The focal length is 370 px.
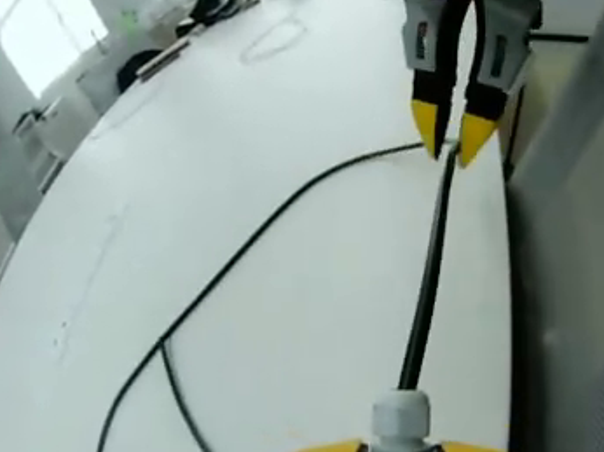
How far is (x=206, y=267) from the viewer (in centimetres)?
40.8

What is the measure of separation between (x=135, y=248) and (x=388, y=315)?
38.7 cm

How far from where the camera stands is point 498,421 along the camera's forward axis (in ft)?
0.648

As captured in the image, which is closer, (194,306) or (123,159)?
(194,306)

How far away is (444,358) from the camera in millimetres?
243

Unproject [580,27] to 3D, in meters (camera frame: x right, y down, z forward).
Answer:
(1.563, -1.333, 1.553)

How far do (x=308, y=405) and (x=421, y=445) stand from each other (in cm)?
18.6

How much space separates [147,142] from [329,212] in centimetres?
54.1

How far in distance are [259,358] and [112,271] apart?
1.035ft

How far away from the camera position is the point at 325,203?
0.394 metres

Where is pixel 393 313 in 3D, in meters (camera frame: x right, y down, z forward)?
(0.073, 0.070, 0.283)

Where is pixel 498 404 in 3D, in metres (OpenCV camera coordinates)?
(0.131, 0.122, 0.205)

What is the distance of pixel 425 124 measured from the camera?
23.4 centimetres

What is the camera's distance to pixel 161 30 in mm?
1608

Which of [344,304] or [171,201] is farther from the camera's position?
[171,201]

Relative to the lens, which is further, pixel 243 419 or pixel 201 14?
pixel 201 14

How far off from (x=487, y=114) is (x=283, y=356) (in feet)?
0.800

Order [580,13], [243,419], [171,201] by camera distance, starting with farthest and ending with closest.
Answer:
1. [580,13]
2. [171,201]
3. [243,419]

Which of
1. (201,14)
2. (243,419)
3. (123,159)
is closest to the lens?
(243,419)

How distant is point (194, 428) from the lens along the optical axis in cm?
29.0

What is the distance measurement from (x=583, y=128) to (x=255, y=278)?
0.324 meters

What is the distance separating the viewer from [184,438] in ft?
0.949

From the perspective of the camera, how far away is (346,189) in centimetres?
39.5
